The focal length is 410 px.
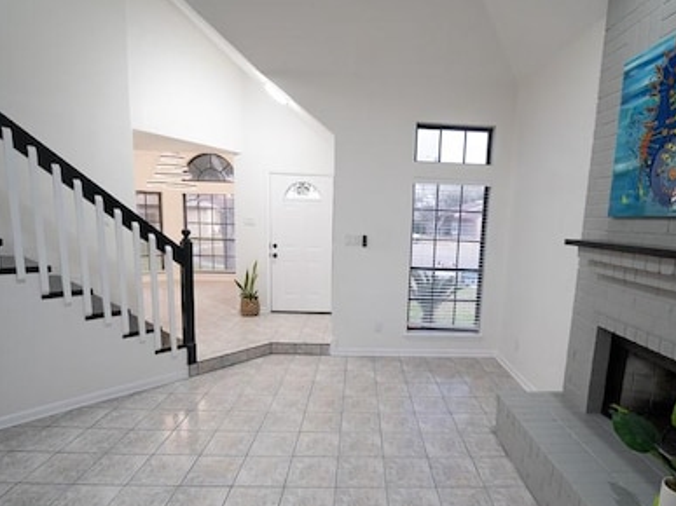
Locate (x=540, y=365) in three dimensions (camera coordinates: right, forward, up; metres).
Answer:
(1.69, 3.14, -0.93)

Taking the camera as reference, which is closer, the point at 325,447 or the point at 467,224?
the point at 325,447

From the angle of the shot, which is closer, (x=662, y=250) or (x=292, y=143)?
(x=662, y=250)

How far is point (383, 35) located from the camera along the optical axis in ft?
11.8

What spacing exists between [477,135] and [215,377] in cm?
346

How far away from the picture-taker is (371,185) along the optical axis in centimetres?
414

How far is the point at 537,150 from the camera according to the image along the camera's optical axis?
3.50 metres

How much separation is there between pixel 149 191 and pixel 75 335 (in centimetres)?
537

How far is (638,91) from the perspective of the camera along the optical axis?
6.65 ft

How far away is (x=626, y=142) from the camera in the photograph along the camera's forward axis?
2.09m

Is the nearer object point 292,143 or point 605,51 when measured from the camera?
point 605,51

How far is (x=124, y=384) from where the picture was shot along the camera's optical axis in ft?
11.2

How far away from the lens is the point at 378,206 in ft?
13.6

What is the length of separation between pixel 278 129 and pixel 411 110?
2.19 meters

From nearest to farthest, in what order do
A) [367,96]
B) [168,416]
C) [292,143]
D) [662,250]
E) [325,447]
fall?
[662,250] < [325,447] < [168,416] < [367,96] < [292,143]

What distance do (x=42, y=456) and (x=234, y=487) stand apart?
1.22 meters

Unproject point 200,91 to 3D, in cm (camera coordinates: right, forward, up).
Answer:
(-152, 508, 182)

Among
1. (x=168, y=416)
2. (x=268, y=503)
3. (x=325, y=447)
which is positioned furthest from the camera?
(x=168, y=416)

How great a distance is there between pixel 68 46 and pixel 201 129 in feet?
4.60

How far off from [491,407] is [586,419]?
916 millimetres

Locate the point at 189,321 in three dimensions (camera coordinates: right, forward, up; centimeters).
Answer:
(-128, 379, -63)

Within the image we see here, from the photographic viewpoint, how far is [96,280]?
4.20 metres

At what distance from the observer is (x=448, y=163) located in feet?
13.5
